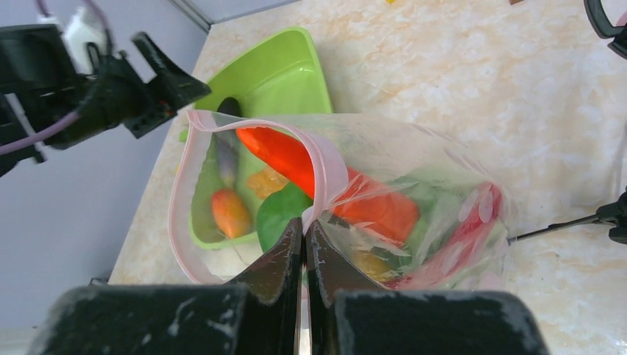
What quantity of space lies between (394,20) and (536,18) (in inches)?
8.24

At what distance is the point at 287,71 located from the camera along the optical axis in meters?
0.622

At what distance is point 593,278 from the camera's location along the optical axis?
0.999ft

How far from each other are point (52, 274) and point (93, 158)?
0.260m

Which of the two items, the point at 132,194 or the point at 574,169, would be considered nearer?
the point at 574,169

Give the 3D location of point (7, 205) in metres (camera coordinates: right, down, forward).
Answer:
(-0.586, 0.050, 0.604)

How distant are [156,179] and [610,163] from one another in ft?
2.623

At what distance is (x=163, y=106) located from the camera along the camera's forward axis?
1.363ft

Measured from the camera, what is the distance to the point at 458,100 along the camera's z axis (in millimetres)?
435

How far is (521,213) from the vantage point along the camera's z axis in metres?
0.353

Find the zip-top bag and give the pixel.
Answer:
(436, 170)

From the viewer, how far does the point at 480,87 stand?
0.425 meters

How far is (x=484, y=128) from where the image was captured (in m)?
0.405

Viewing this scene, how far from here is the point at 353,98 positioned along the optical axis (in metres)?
0.530

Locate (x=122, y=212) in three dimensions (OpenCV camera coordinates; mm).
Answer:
(-471, 81, 781)

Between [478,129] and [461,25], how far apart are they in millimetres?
178

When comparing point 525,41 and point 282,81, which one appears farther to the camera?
point 282,81

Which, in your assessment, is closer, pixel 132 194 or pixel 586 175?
pixel 586 175
